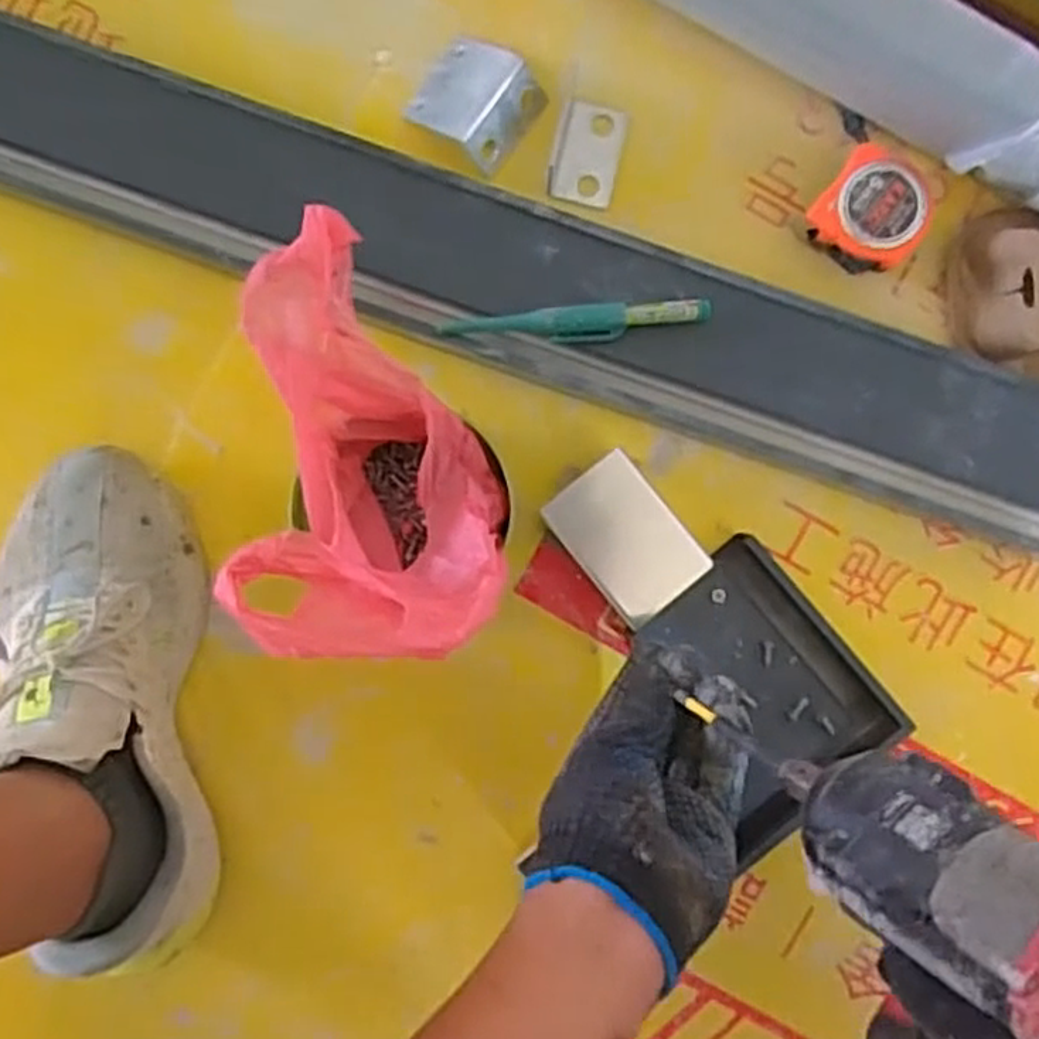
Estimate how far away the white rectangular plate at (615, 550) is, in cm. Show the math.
Opposite edges: (575, 478), (674, 600)
Actual size parallel to the image plane ≈ 9.4 cm
Size in pixels = √((674 − 575)² + (600 − 478)²) = 157 px
Focal length ≈ 970 px
Depth = focal length × actual size ÷ size in pixels = 970 × 9.4 ÷ 157 = 58.1 cm
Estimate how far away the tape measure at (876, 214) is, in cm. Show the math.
Opposite edges: (913, 167), (841, 262)
Actual size parallel to the image plane ≈ 7.0 cm
Size in pixels = √((913 − 841)² + (262 − 167)²) = 119 px
Depth = focal length × actual size ÷ size in pixels = 970 × 7.0 ÷ 119 = 57.1 cm
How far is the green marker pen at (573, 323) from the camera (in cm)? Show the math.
Opposite edges: (438, 332), (710, 316)
Actual size parallel to the image plane ≈ 15.5 cm
Size in pixels = √((710 − 438)² + (332 − 316)²) = 272 px
Depth = focal length × actual size ÷ size in pixels = 970 × 15.5 ÷ 272 = 55.3 cm
